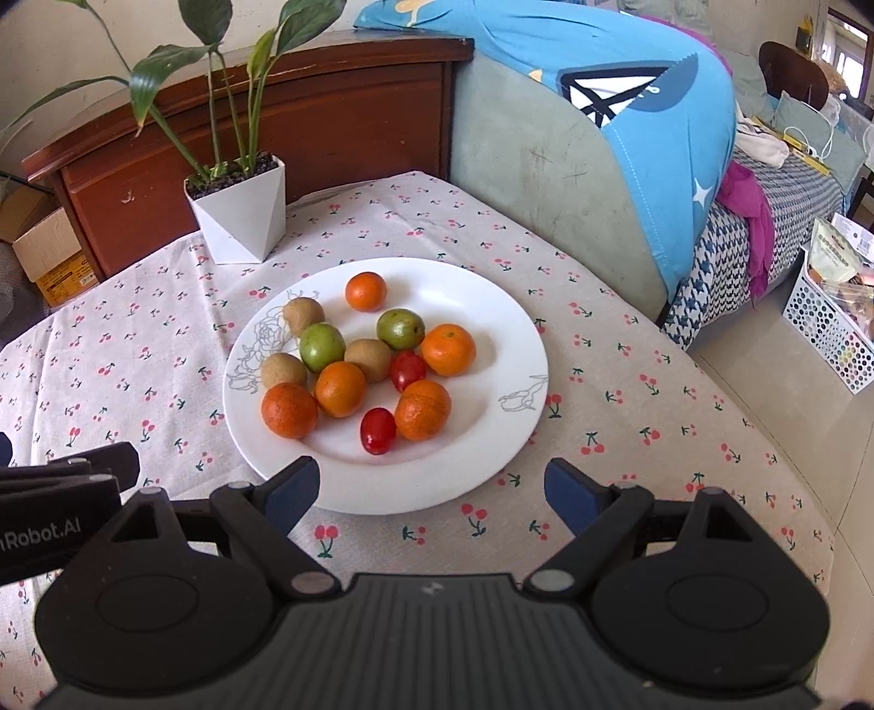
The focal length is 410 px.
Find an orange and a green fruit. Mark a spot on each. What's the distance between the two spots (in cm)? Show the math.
Orange: at (447, 348), depth: about 23.8 cm
Green fruit: at (399, 326), depth: about 24.6 cm
Difference in the image plane: about 3.2 cm
Depth difference = 24.6 - 23.8 = 0.8 cm
Straight-line distance = sqrt(difference in the image plane^2 + depth difference^2) = sqrt(3.2^2 + 0.8^2) = 3.3 cm
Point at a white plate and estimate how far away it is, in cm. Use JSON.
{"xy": [498, 400], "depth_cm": 23.5}
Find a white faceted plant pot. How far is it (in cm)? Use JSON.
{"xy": [241, 220], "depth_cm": 30.9}
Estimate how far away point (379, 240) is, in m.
0.366
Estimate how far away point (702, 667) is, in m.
0.032
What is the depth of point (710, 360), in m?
0.732
